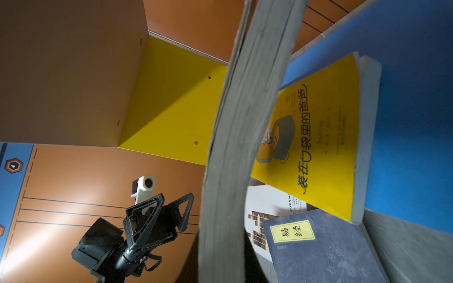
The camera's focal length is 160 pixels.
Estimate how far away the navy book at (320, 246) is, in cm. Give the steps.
Physical size ≈ 18.4 cm
Endpoints: (268, 246), (372, 246)
Size in the image = 372 - 268 = 104 px
Distance = focal length · physical size / size in the image = 160 · 18.4 / 104 = 28.3 cm
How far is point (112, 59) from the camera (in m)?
0.177
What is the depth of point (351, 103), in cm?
14.8
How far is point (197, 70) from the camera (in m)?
0.317
